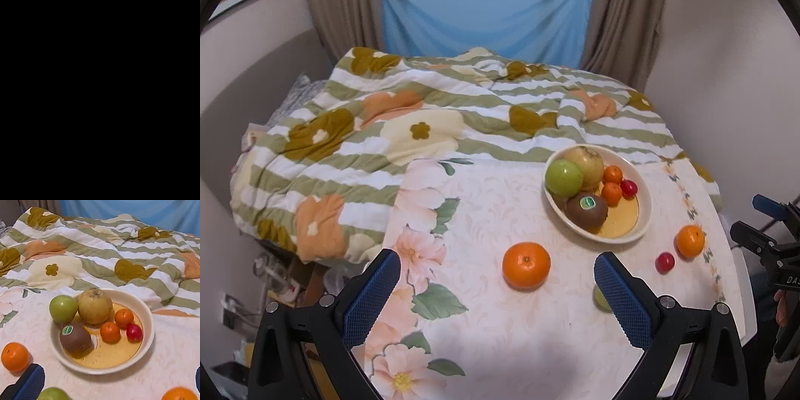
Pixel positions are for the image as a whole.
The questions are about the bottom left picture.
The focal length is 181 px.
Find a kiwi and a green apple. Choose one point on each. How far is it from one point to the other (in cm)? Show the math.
Kiwi: pixel (75, 338), depth ~ 30.0 cm
Green apple: pixel (63, 308), depth ~ 31.7 cm
Gap in the image plane ~ 5.7 cm
Depth gap = 31.7 - 30.0 = 1.7 cm
Straight-line distance = sqrt(gap in the image plane**2 + depth gap**2) = sqrt(5.7**2 + 1.7**2) = 5.9 cm
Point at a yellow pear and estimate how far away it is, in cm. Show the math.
Location: (95, 305)
Edges: (94, 288), (96, 325)
Apparent size = sqrt((96 - 94)**2 + (325 - 288)**2) = 37 px
True size ~ 7.2 cm
Depth = focal length * true size / apparent size = 181 * 7.2 / 37 = 35.2 cm
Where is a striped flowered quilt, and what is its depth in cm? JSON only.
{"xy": [118, 261], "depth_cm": 78.1}
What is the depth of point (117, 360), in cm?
31.5
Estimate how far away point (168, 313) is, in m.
0.607
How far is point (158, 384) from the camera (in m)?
0.288
